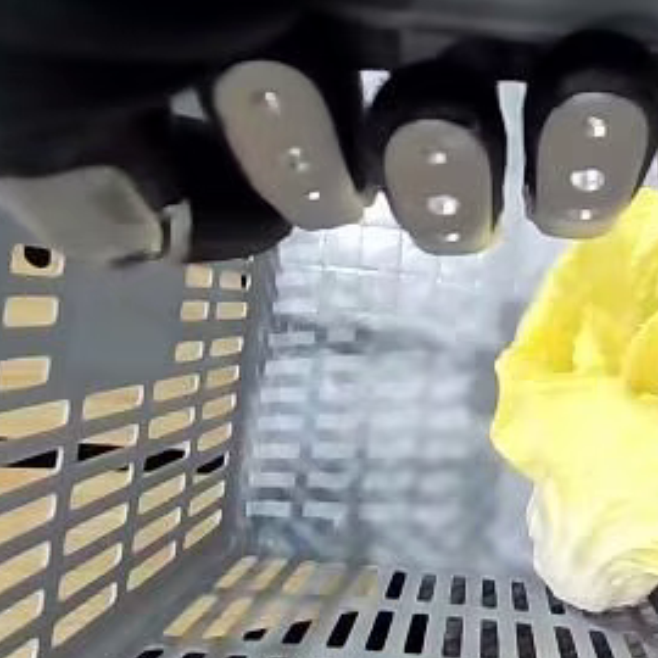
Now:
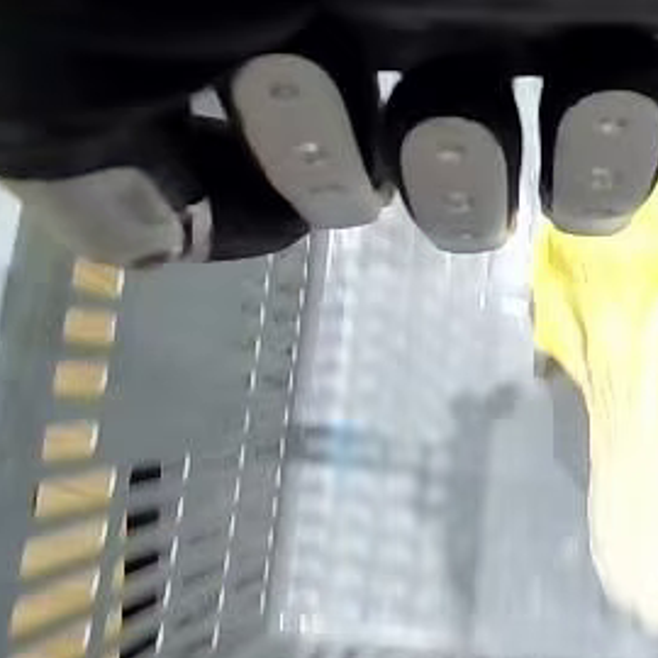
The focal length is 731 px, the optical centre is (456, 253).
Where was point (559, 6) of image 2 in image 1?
on the gripper
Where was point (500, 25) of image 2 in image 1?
on the gripper
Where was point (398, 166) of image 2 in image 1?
on the gripper
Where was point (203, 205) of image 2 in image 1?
on the gripper
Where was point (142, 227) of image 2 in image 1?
on the gripper
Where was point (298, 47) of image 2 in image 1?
on the gripper
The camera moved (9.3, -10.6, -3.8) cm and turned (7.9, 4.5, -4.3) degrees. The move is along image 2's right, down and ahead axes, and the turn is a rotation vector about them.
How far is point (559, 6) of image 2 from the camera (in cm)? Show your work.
In image 1: it moves with the camera, so can't triangulate
Depth ≈ 7.3 cm
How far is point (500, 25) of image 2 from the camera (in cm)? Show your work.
In image 1: it moves with the camera, so can't triangulate
Depth ≈ 7.7 cm
